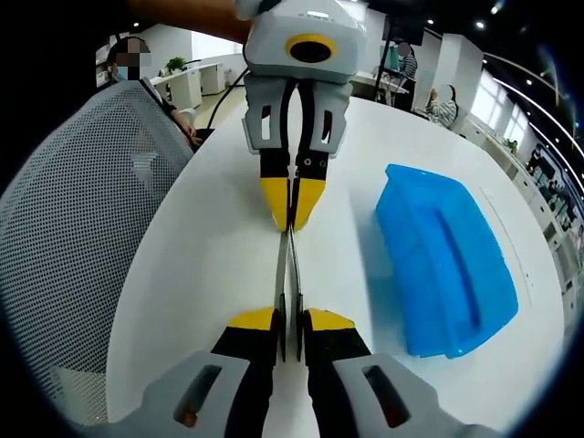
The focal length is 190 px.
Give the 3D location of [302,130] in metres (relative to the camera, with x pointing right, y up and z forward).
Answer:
(0.007, 0.073, 0.141)

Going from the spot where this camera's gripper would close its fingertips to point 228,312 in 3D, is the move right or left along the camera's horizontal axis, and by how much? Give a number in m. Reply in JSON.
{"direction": "left", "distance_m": 0.049}

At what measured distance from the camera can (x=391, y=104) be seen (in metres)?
1.687

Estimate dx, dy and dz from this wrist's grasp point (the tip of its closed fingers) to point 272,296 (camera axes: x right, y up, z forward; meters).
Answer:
(-0.019, 0.010, 0.005)

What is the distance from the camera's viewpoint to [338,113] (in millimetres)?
130

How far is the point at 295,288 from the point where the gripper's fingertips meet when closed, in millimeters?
17

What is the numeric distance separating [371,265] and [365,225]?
44 mm

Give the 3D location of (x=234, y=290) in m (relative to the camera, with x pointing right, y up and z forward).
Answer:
(-0.043, -0.049, 0.130)

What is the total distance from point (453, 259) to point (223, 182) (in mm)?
274

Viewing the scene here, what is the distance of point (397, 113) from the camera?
51.3cm

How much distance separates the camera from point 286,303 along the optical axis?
0.418ft

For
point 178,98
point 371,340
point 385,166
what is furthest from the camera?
point 178,98

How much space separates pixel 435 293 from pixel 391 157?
0.840ft

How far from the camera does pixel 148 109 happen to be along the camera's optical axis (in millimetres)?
165

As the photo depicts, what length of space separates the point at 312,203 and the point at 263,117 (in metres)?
0.078

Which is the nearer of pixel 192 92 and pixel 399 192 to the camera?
pixel 399 192

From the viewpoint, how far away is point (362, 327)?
11.8cm

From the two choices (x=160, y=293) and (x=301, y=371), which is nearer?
(x=301, y=371)

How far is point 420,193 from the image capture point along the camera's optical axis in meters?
0.180

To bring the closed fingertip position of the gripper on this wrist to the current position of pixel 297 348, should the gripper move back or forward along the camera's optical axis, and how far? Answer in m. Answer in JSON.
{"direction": "back", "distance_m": 0.019}

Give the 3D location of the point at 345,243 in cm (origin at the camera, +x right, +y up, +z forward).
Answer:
(4.6, -1.8, 16.4)

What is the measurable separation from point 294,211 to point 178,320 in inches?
4.94

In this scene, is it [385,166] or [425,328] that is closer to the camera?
[425,328]

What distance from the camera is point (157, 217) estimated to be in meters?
0.165

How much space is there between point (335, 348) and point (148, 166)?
0.856 ft

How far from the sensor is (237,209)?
0.180 metres

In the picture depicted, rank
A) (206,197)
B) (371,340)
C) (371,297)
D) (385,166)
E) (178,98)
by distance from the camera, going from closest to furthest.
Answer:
(371,340), (371,297), (206,197), (385,166), (178,98)
